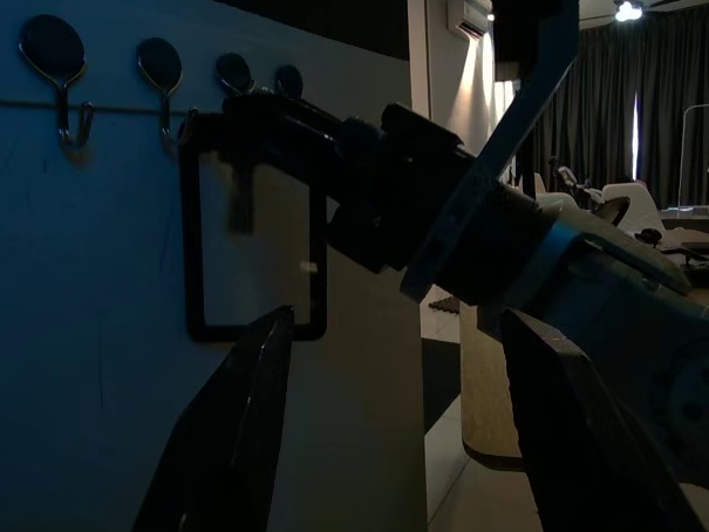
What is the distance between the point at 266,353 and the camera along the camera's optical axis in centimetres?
8.7

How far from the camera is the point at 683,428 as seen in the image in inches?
5.58

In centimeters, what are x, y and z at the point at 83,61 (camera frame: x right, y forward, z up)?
(-10.0, 17.4, 7.6)

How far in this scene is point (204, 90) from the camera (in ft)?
0.729

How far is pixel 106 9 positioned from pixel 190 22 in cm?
4.1

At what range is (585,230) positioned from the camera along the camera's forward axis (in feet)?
0.512

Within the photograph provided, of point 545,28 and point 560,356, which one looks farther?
point 545,28

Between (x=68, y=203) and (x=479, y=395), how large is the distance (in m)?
0.438

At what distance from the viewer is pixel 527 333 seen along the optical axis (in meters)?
0.096

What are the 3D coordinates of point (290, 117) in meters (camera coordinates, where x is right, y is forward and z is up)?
(-0.025, 0.185, 0.058)

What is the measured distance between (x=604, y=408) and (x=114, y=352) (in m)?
0.178

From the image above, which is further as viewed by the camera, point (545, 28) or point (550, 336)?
point (545, 28)

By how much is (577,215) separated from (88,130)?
182 millimetres

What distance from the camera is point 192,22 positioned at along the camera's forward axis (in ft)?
0.713

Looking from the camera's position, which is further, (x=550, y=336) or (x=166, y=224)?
(x=166, y=224)

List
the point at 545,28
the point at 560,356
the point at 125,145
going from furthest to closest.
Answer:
the point at 125,145 → the point at 545,28 → the point at 560,356

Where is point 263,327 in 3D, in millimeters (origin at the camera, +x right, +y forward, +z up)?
(-18, 94, -12)

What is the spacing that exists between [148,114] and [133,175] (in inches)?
1.08

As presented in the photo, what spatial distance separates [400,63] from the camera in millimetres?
386

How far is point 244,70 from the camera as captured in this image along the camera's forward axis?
23.9cm

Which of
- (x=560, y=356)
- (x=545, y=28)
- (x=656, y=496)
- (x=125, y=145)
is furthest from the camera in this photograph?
(x=125, y=145)

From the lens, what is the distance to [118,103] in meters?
0.187

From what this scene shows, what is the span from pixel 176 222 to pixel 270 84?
100mm
